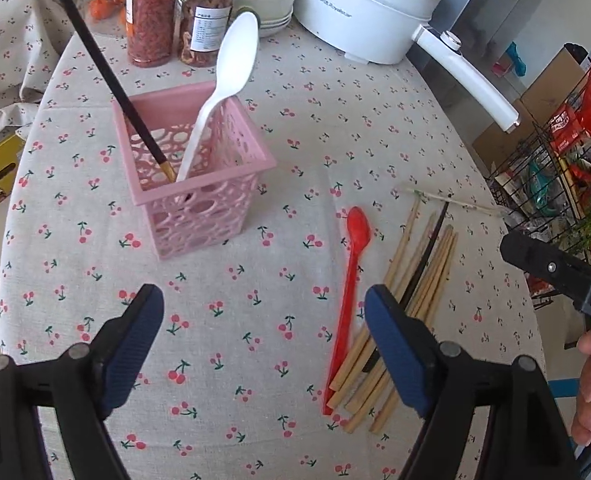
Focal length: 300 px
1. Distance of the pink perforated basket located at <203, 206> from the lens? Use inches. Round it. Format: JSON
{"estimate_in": 7}
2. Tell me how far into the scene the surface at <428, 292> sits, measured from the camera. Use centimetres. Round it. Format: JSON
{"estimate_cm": 28}
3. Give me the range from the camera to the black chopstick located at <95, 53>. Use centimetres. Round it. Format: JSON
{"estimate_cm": 10}
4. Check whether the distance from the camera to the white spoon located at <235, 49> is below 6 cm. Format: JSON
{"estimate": false}
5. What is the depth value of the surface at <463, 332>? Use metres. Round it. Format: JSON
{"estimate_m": 0.28}
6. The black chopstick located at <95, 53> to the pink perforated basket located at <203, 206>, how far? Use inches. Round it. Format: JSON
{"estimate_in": 4}
